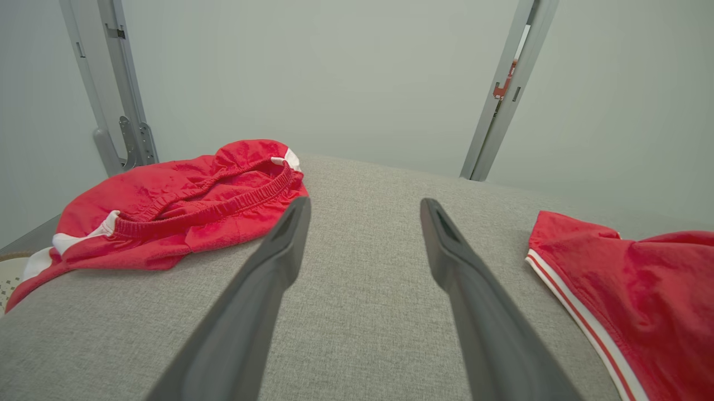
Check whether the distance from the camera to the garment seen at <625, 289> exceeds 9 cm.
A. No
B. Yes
B
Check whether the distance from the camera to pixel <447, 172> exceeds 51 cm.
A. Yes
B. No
A
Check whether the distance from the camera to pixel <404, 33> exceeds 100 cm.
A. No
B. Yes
A
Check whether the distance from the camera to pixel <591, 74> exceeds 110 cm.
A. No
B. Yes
A
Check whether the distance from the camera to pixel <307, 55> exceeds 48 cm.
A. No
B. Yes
B
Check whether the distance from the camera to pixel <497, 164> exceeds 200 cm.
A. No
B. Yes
A
